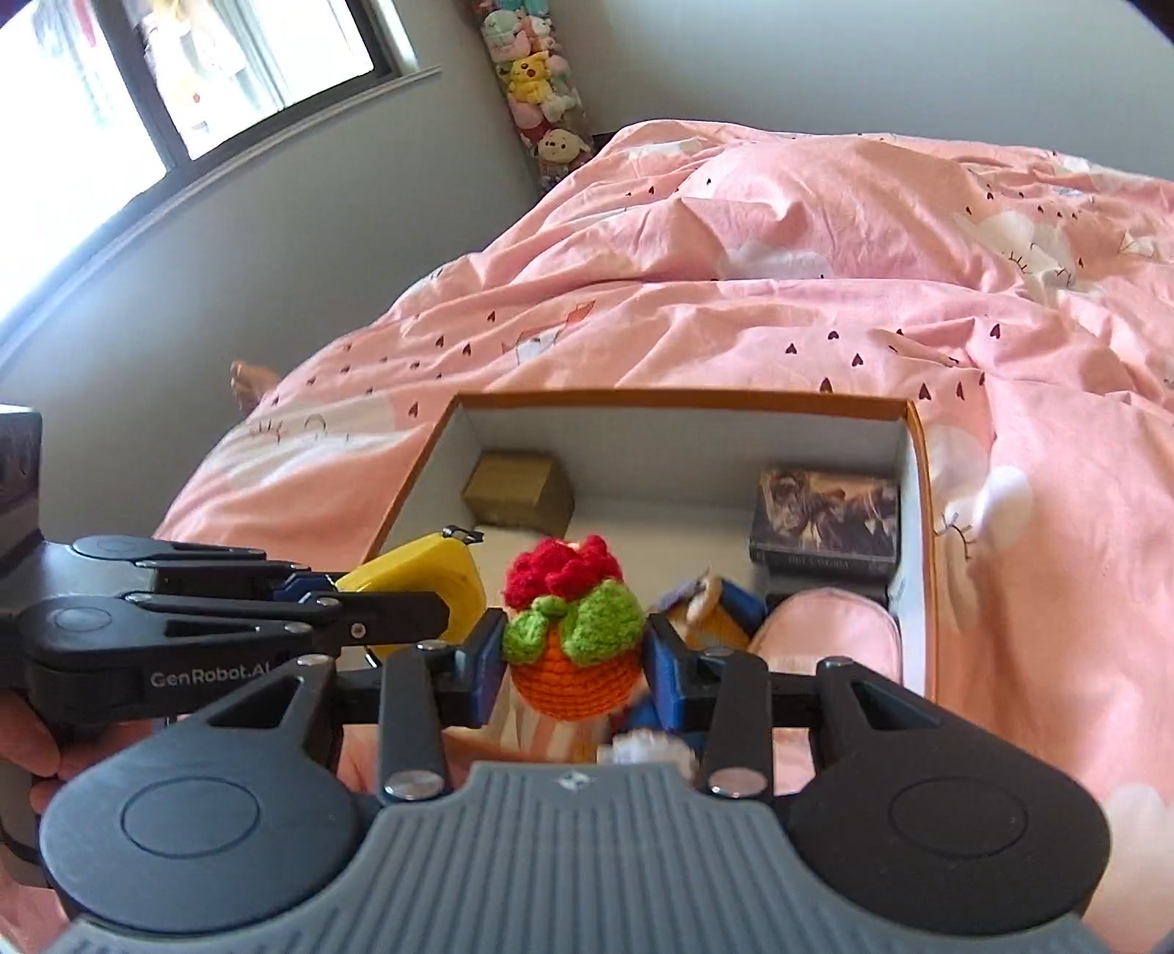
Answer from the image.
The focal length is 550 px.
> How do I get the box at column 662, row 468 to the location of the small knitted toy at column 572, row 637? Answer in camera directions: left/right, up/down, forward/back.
left by 2.3in, down by 2.0in, back by 9.7in
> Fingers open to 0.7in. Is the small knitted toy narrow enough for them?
no
